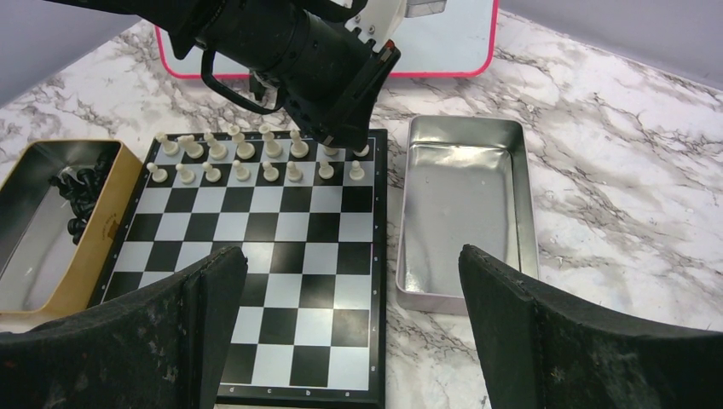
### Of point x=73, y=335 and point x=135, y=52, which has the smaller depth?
point x=73, y=335

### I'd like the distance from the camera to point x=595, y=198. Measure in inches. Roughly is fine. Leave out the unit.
15

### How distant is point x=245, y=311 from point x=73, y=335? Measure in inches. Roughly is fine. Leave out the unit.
11

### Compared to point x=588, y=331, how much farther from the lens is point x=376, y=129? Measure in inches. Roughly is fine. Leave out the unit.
14

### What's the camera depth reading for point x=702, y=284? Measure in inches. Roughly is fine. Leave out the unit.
13

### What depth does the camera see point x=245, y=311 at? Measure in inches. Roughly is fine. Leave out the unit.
13

